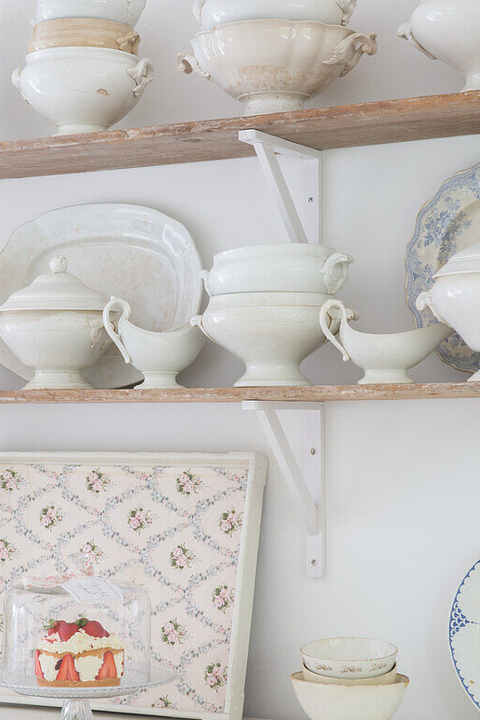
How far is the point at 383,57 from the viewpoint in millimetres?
1730

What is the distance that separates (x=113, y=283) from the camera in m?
1.86

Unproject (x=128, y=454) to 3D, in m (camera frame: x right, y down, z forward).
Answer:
(-0.18, 0.16, 1.82)

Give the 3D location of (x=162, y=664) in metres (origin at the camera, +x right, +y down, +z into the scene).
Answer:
(-0.12, 0.48, 1.74)

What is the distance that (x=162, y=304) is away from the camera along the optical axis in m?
1.82

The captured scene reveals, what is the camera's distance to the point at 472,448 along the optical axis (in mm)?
1661

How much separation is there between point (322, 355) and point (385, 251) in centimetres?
19

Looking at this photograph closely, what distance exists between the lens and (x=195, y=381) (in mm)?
1822

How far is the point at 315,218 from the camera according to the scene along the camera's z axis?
5.73ft

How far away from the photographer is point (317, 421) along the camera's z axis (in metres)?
1.74

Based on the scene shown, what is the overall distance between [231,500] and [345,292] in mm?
374

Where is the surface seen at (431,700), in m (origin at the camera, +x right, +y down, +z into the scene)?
(0.29, 0.51, 1.67)

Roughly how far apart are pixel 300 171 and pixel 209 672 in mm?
799

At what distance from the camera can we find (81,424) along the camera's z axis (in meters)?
1.92

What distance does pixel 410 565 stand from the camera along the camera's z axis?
66.6 inches

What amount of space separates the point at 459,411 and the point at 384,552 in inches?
9.6

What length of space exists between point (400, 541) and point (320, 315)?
0.40 metres

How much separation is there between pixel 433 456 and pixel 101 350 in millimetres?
542
